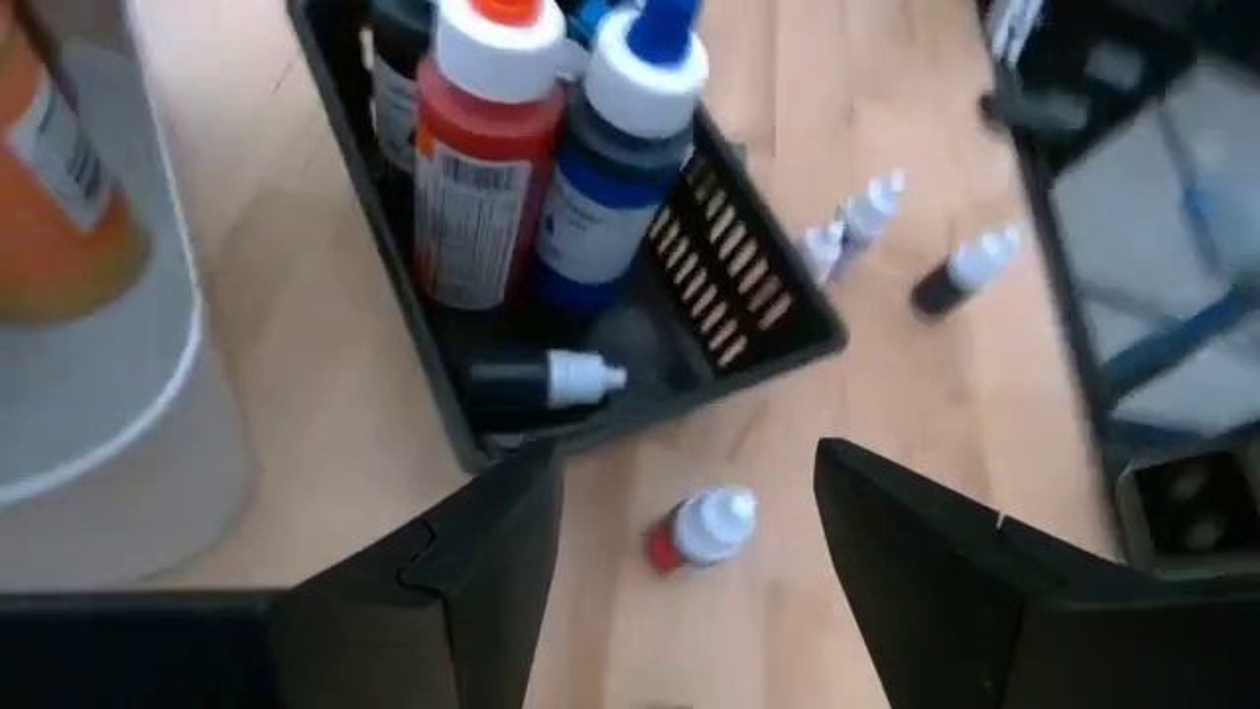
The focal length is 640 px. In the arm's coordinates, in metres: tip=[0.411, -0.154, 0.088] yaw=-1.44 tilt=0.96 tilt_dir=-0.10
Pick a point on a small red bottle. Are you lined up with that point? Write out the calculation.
Small red bottle: pixel (703, 526)
Where the gripper would land if lowered vertically: (571, 589)
Offset right in the image ~ 0.023 m
Offset up in the image ~ 0.007 m
Image right, in the arm's axes = (cos(yaw), sin(yaw)) = (cos(-1.44), sin(-1.44)) = (0.130, -0.991)
Image up, in the arm's axes = (-sin(yaw), cos(yaw)) = (0.991, 0.130)
Move = offset right * image right + offset up * image up = 0.023 * (0.130, -0.991) + 0.007 * (0.991, 0.130) = (0.010, -0.022) m
New position = tip + move = (0.411, -0.154) + (0.010, -0.022) = (0.421, -0.176) m
Length of the move = sqrt(0.010**2 + (-0.022)**2) = 0.024 m
Lined up (within 0.02 m)? 0.024 >= 0.02, so no
